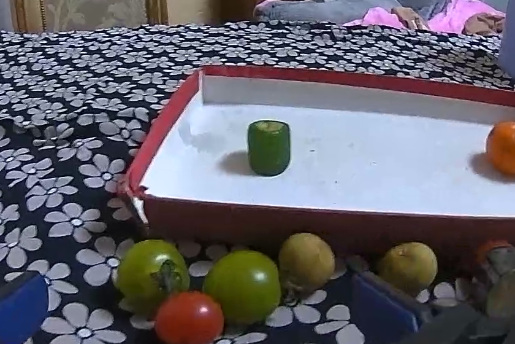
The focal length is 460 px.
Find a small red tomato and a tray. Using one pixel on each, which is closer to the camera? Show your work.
Small red tomato: pixel (187, 319), depth ≈ 17.4 cm
Tray: pixel (389, 161), depth ≈ 30.8 cm
Compare the depths: 17.4 < 30.8
Closer to the camera: small red tomato
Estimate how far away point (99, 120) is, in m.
0.36
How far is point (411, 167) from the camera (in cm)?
30.1
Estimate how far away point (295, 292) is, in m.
0.22
